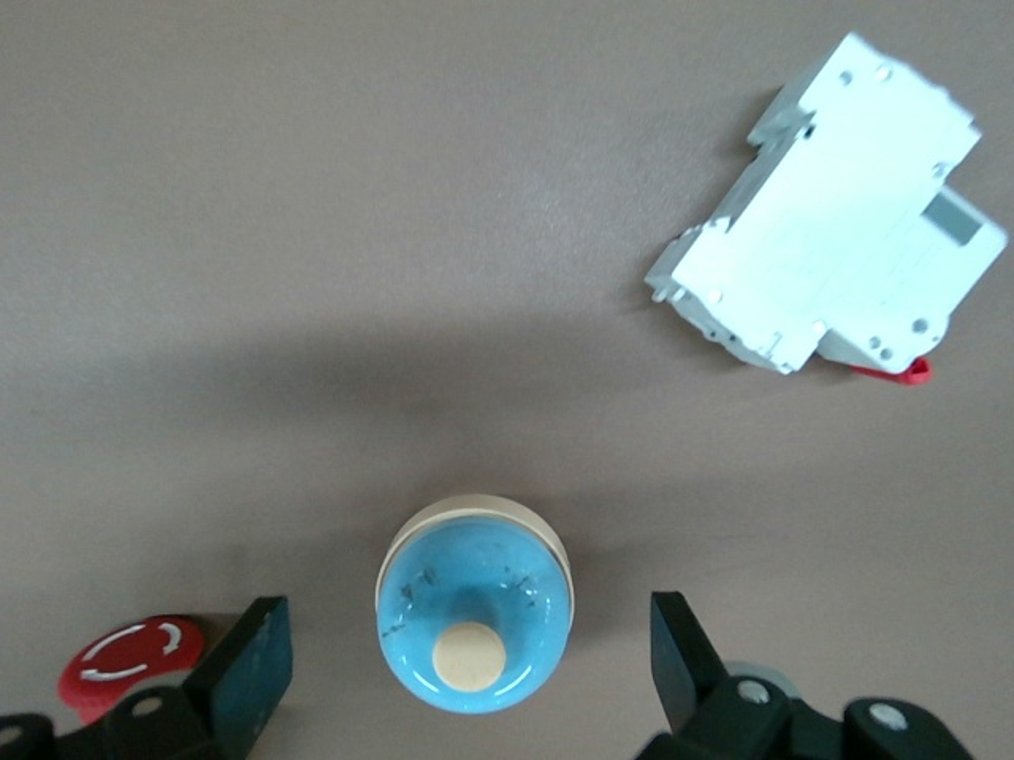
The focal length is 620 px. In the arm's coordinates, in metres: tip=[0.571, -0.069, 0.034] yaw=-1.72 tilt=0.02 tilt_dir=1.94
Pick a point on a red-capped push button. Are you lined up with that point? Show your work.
Red-capped push button: pixel (143, 649)
Where the gripper would land: (471, 598)
Error right in the picture ≈ -0.103 m
Error up in the picture ≈ -0.025 m
Picture right, in the arm's axes = (cos(yaw), sin(yaw)) = (cos(-1.72), sin(-1.72)) = (-0.149, -0.989)
Picture up, in the arm's axes = (-sin(yaw), cos(yaw)) = (0.989, -0.149)
Move = error right × picture right + error up × picture up = -0.103 × (-0.149, -0.989) + (-0.025) × (0.989, -0.149) = (-0.009, 0.106) m
Goal = tip + move = (0.571, -0.069) + (-0.009, 0.106) = (0.562, 0.037) m
Distance to move = √((-0.009)² + 0.106²) = 0.106 m
Lined up (within 0.02 m)? 0.106 ≥ 0.02, so no
